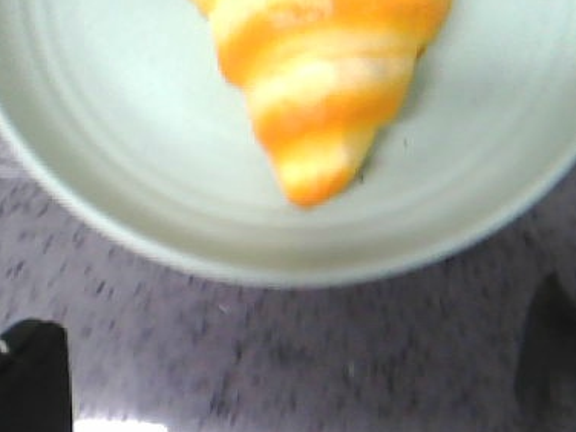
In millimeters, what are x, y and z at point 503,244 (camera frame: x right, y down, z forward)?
(64, 8, 226)

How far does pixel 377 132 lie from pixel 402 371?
0.230ft

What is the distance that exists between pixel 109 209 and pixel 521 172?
111 millimetres

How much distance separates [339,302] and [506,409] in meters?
0.055

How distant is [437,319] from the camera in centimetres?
22.4

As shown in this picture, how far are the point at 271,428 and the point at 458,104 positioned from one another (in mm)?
109

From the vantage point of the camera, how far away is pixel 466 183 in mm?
211

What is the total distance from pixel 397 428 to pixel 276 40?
11.4 centimetres

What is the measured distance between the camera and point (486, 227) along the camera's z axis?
0.199 meters

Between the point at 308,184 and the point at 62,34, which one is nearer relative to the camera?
the point at 308,184

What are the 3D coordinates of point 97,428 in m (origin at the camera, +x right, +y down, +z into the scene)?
(-0.055, 0.060, 0.221)

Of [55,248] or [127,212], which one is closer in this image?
[127,212]

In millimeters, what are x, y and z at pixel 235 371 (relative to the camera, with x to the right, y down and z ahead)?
(-15, 45, 222)

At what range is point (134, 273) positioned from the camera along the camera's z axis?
0.225 metres

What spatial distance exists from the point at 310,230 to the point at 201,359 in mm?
50

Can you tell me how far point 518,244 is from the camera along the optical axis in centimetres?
22.6

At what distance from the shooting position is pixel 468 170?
8.42 inches

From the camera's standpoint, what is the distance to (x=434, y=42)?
229 millimetres

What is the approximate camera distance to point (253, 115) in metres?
0.206

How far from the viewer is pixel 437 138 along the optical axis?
22.3 cm
